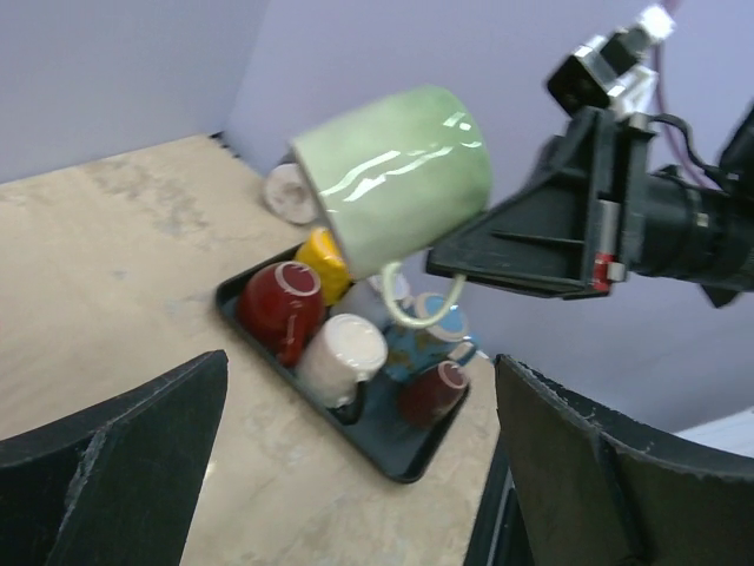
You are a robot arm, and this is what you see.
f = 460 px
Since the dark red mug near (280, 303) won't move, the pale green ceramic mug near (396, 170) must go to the left in the image to meet it.
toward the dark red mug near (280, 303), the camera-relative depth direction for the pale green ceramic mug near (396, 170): farther
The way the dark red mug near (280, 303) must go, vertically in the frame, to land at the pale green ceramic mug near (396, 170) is up.
